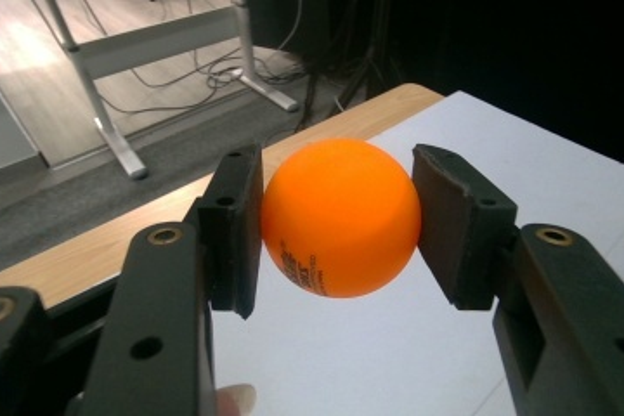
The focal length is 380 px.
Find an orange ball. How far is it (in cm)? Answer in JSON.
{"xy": [340, 212], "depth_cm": 9.7}
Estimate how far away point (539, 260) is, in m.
0.07
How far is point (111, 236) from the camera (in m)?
0.43
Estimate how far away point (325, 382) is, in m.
0.30
